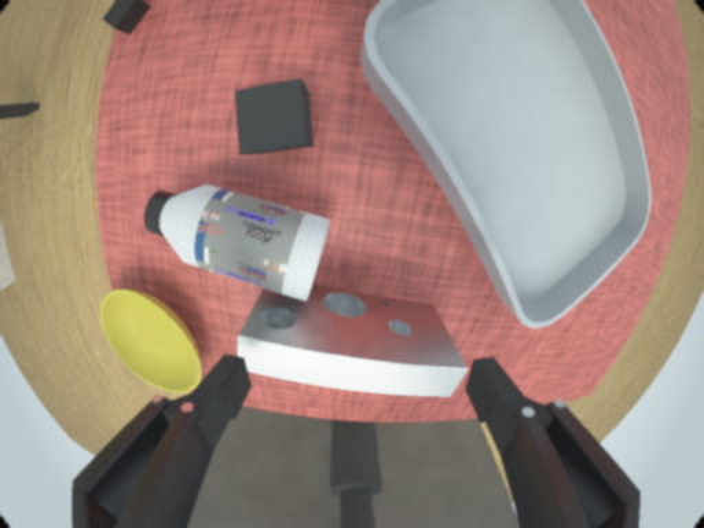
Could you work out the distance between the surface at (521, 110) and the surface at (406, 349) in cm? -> 18.7 centimeters
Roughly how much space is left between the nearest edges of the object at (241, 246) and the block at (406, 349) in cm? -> 0.4 centimeters
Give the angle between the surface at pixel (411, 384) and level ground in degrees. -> 0 degrees
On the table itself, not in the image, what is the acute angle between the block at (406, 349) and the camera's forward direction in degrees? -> 73 degrees
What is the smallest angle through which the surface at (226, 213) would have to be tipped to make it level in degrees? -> 46 degrees
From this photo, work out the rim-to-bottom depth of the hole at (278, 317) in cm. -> 1.2 centimeters
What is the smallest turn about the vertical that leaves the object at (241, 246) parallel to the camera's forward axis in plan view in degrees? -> 68 degrees
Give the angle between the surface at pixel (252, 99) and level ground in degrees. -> 0 degrees
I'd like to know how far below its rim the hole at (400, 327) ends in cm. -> 0.7 centimeters
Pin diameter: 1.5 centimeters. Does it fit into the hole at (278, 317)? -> yep
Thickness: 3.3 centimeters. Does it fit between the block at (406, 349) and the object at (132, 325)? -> yep
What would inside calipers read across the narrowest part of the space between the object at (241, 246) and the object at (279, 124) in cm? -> 2.4 centimeters
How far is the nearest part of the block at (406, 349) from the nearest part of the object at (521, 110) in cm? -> 5.2 centimeters
